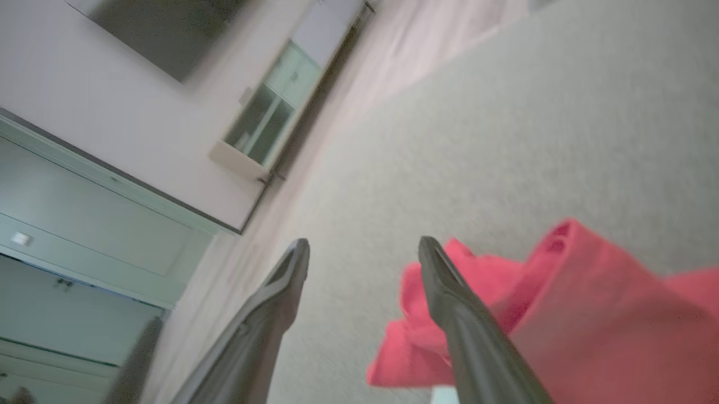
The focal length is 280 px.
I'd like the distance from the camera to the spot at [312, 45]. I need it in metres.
Approximately 2.172 m.

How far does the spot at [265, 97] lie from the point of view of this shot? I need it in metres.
About 2.022 m.

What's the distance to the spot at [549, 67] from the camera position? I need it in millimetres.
I'd estimate 205 mm.

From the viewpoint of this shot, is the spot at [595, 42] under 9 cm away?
No

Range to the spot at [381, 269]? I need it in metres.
Looks like 0.242 m.

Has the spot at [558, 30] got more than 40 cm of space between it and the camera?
No

